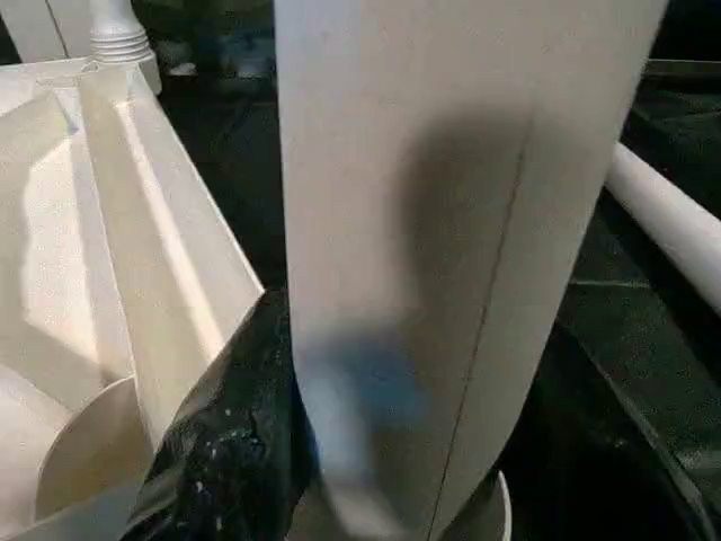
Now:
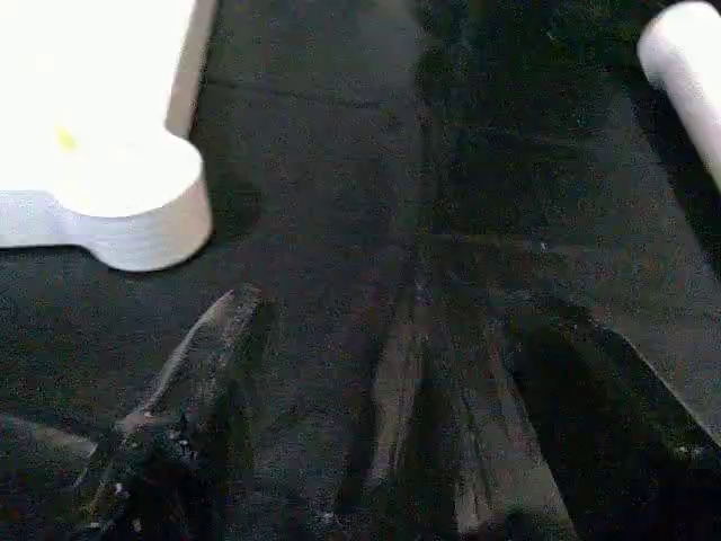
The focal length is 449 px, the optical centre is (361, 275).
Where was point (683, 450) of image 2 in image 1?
on the gripper
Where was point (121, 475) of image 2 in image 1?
on the gripper
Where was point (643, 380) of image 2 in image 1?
on the gripper
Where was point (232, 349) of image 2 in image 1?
on the gripper
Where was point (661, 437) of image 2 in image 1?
on the gripper
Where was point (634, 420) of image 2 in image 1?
on the gripper
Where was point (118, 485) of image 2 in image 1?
on the gripper
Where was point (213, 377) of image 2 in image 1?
on the gripper
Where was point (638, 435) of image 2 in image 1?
on the gripper
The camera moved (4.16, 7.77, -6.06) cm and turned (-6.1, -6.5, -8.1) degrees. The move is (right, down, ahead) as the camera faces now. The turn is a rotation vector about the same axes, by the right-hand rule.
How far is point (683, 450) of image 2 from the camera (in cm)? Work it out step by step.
In image 1: it moves with the camera, so can't triangulate
Depth by eye ~ 5.8 cm
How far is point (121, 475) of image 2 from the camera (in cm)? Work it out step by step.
In image 1: it moves with the camera, so can't triangulate
Depth by eye ~ 5.3 cm
